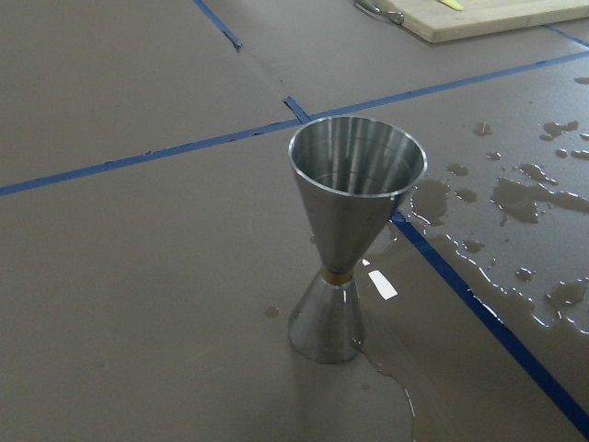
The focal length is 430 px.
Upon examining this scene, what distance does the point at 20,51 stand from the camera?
44.4 cm

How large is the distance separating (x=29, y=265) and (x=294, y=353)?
0.165 meters

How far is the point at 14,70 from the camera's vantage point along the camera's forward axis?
0.414m

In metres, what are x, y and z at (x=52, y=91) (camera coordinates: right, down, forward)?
(-0.222, -0.121, 0.391)

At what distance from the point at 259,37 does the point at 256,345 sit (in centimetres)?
38.8

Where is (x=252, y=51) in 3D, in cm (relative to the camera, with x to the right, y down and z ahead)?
(-4.6, -18.8, 46.7)

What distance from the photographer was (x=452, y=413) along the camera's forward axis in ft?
0.665

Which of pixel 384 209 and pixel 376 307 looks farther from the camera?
pixel 376 307

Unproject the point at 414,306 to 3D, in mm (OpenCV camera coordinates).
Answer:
(68, 47, 244)

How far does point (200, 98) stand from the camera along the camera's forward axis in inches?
15.48

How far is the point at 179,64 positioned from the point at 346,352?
1.141ft

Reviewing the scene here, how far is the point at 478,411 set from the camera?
0.204 metres

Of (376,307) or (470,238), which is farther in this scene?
(470,238)

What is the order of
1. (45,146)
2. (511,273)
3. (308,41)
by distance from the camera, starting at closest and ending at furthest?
(511,273) → (45,146) → (308,41)

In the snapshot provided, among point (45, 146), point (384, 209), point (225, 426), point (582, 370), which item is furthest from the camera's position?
point (45, 146)

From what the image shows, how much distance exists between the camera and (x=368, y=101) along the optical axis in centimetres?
40.3

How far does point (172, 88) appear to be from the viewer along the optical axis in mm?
403

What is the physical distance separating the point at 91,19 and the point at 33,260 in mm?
374

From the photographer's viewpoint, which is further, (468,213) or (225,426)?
(468,213)

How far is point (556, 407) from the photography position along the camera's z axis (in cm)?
20.7

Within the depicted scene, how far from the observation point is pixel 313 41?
1.605ft

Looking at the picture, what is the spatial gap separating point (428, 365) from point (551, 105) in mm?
325

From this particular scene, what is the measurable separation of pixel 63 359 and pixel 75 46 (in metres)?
0.374
